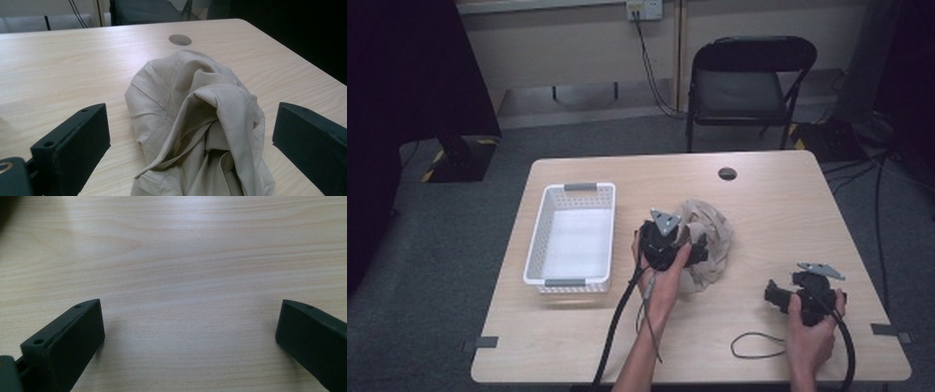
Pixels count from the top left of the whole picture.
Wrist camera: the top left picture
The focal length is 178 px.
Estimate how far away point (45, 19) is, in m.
1.433
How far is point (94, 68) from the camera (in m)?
0.281
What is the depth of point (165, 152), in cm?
12.5
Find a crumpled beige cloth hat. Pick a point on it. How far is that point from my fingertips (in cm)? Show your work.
Where the fingertips would meet: pixel (188, 110), depth ≈ 11.4 cm
Crumpled beige cloth hat: pixel (195, 122), depth ≈ 12.1 cm
Forward = object depth - fingertip depth = 12.1 - 11.4 = 0.7 cm
Right of the fingertips ≈ 0.6 cm
Down from the fingertips ≈ 0.9 cm
Straight-line distance = sqrt(forward^2 + right^2 + down^2) = sqrt(0.7^2 + 0.6^2 + 0.9^2) = 1.3 cm
